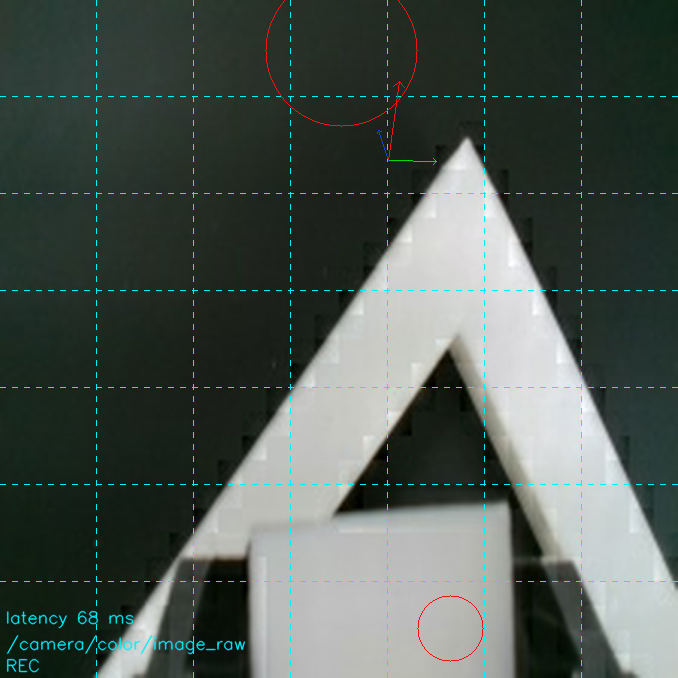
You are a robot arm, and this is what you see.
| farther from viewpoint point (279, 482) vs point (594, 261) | point (594, 261) |
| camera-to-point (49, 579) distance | 6.2 in |
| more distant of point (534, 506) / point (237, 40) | point (237, 40) |
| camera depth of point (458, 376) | 6.1 in |
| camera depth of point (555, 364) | 4.9 in |
